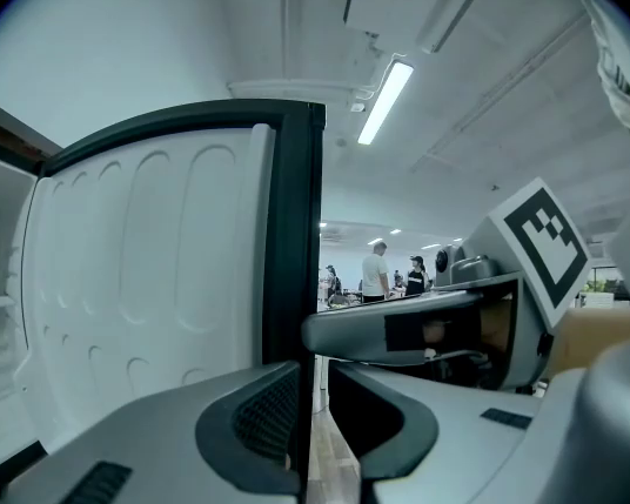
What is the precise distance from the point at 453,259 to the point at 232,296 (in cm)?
16.2

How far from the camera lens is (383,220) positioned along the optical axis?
319.2 cm

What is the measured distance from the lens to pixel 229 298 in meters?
0.11

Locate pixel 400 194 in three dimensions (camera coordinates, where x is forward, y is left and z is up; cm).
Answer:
(310.9, -157.7, 109.6)

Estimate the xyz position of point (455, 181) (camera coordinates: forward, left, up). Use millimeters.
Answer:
(3019, -2842, 1505)

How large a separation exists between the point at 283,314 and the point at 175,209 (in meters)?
0.11

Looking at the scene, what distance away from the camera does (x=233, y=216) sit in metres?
0.11

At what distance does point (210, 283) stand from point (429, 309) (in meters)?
0.13

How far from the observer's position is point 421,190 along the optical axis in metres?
3.10

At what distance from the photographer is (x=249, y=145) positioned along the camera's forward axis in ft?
0.40

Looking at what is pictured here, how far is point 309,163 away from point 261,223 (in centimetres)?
5.6

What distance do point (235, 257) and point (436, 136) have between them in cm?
334.1

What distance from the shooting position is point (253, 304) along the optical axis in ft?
0.35

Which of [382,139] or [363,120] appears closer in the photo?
[363,120]

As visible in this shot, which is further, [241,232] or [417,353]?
[241,232]

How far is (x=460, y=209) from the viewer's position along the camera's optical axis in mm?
3153

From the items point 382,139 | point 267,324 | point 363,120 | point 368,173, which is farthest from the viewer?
point 368,173

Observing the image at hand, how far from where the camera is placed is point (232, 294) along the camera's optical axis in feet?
0.35

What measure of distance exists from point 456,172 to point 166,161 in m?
4.38

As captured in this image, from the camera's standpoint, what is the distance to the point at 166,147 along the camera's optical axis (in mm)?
120

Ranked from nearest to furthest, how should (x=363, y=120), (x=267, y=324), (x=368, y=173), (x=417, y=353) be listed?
1. (x=417, y=353)
2. (x=267, y=324)
3. (x=363, y=120)
4. (x=368, y=173)

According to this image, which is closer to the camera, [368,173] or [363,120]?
[363,120]

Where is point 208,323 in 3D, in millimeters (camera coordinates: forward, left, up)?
(105, 73, -48)
